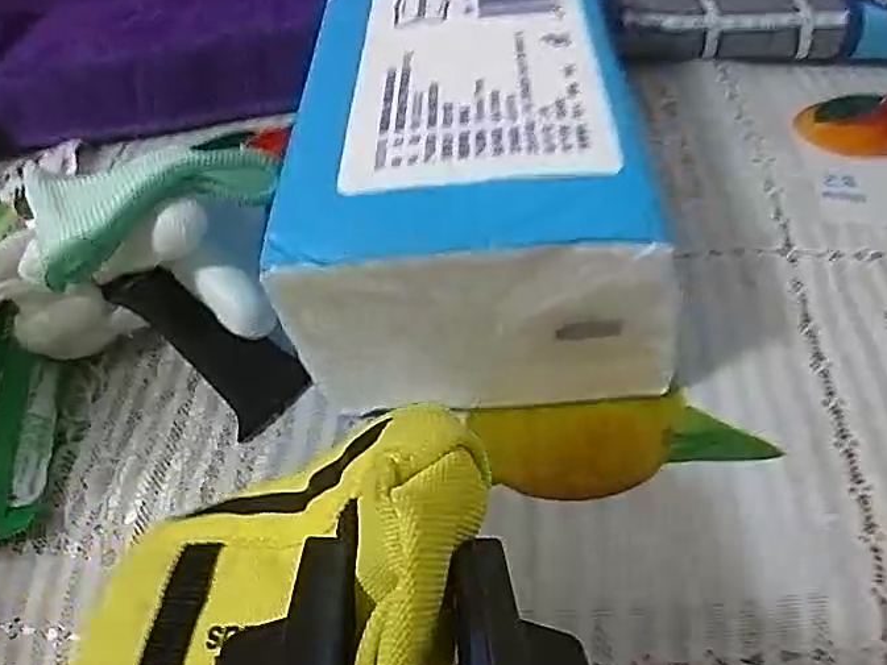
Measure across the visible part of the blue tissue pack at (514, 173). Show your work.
True size ≈ 8.5 cm
Endpoints: (276, 192), (648, 163)
Apparent size = √((648 − 276)² + (192 − 163)²) = 373 px
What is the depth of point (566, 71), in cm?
19.6
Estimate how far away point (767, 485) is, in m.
0.174
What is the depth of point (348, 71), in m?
0.215
